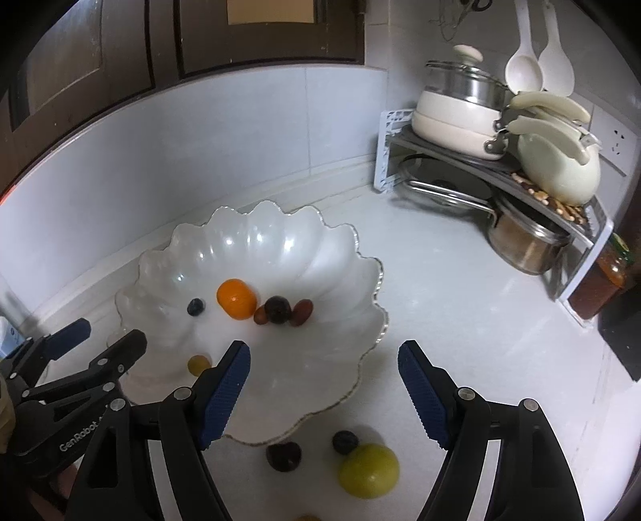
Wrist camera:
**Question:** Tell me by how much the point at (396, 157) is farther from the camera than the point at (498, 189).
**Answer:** 0.111 meters

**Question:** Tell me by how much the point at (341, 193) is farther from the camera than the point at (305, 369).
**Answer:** 0.244 meters

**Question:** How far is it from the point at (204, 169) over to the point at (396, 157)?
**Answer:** 0.342 meters

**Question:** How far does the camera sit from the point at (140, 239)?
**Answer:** 0.291 meters

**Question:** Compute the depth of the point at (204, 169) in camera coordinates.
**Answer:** 0.299 meters

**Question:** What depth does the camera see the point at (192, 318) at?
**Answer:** 0.261 meters

